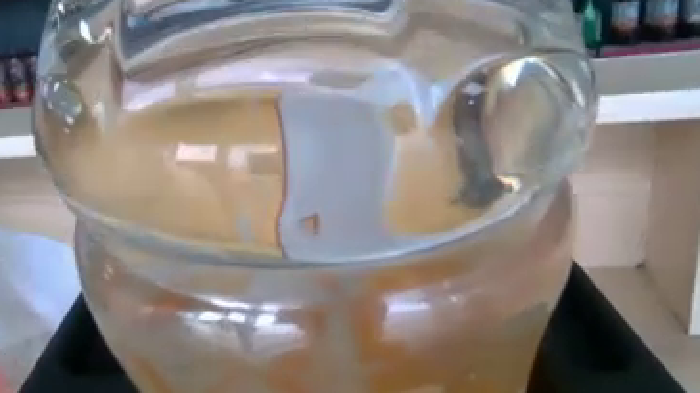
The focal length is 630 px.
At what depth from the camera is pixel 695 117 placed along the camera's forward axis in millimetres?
463

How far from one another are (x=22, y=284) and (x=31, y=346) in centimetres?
5.1

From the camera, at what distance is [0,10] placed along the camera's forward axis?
6.393ft

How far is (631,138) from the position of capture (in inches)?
21.11

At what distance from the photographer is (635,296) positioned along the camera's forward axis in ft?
1.746

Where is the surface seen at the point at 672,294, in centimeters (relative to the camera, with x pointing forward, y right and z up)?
(50.8, 24.2, -7.5)

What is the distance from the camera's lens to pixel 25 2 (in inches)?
76.03

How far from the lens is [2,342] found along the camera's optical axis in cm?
39.7

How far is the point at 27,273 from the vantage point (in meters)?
0.402

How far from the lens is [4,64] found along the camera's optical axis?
1.824 meters

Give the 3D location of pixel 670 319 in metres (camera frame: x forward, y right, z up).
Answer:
(0.498, 0.236, -0.092)

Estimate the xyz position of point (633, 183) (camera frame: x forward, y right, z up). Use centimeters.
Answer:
(55.1, 23.1, 1.1)

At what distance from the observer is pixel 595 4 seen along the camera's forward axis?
5.856 ft
